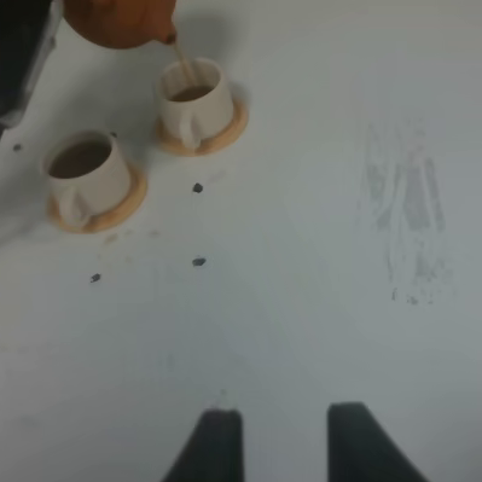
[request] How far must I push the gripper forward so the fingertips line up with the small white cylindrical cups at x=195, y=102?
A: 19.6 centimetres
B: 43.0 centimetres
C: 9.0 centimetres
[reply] B: 43.0 centimetres
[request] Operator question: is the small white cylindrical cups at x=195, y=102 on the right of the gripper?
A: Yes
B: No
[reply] B: No
